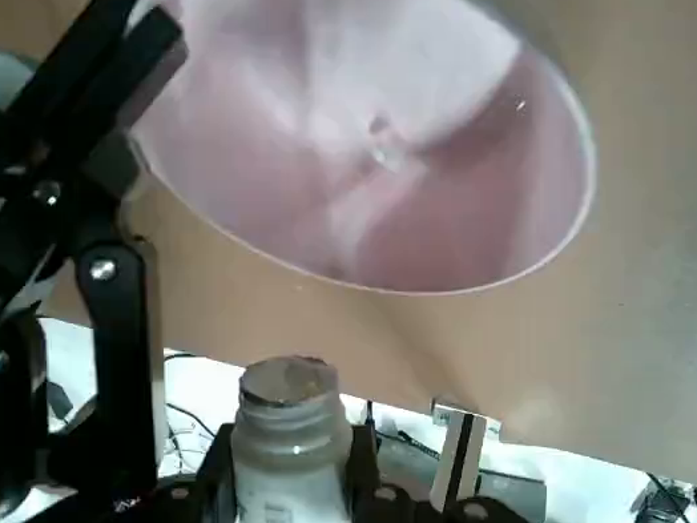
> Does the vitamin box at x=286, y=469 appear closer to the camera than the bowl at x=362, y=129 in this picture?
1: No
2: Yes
2
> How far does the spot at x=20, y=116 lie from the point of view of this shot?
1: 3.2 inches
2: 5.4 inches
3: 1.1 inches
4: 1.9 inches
2
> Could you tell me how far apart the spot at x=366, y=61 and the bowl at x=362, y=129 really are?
1.3 inches
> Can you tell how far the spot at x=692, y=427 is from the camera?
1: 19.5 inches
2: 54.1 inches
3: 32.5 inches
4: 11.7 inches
1
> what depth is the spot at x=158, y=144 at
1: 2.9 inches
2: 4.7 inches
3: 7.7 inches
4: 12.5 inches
3
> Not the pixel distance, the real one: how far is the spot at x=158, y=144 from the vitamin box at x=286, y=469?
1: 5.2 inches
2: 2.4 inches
1
